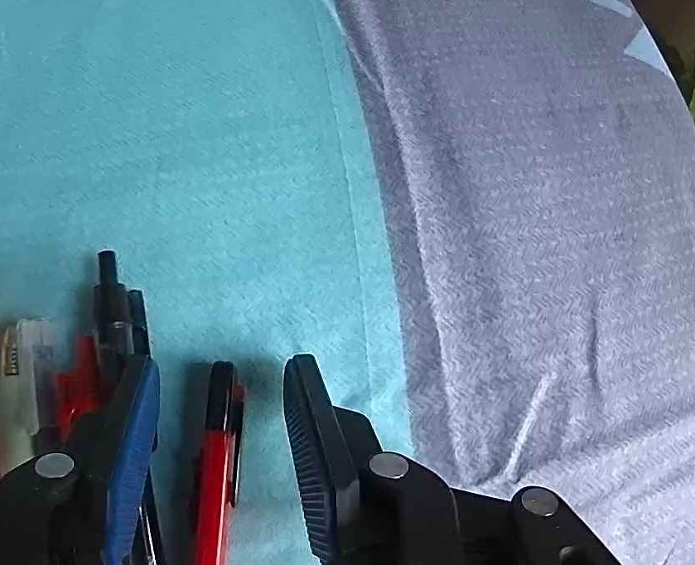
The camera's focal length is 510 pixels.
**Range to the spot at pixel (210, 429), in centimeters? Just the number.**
12.1

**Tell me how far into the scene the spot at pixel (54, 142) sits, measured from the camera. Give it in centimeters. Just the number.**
15.0

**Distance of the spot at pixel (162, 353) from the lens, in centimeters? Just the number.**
13.4

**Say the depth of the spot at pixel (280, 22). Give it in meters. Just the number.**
0.172

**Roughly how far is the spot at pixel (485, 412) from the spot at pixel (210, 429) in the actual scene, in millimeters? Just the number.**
74

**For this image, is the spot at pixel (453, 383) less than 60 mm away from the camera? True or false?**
False.

